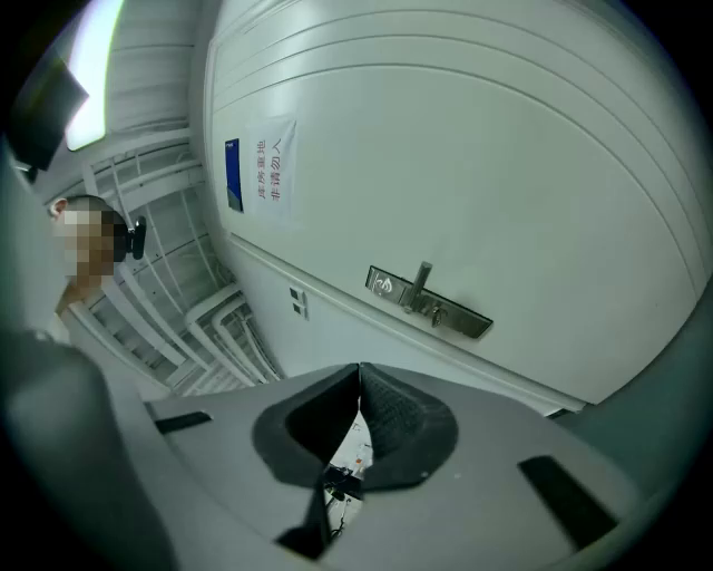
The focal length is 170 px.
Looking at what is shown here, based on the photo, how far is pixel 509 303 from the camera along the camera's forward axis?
355mm

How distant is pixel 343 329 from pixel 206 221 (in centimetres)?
143.6

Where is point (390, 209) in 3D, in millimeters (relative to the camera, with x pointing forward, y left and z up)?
(401, -82, 185)

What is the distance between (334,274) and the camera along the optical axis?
607 millimetres

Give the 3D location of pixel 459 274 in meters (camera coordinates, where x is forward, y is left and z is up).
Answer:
(0.395, -0.261, 0.020)

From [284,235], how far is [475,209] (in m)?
0.64

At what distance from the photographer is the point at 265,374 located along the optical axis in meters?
2.15

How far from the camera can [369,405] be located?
0.09 metres

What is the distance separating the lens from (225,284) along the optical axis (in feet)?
4.49

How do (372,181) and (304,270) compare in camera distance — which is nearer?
(372,181)

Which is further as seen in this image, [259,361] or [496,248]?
[259,361]

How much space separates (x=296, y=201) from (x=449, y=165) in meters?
0.46

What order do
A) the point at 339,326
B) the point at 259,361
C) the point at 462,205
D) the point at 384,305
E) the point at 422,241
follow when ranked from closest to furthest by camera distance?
the point at 462,205, the point at 422,241, the point at 384,305, the point at 339,326, the point at 259,361

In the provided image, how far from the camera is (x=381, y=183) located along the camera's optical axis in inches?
14.78

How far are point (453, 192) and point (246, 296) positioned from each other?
164.8 centimetres

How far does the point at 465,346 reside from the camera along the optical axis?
0.48m

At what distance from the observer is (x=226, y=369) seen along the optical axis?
1588 mm
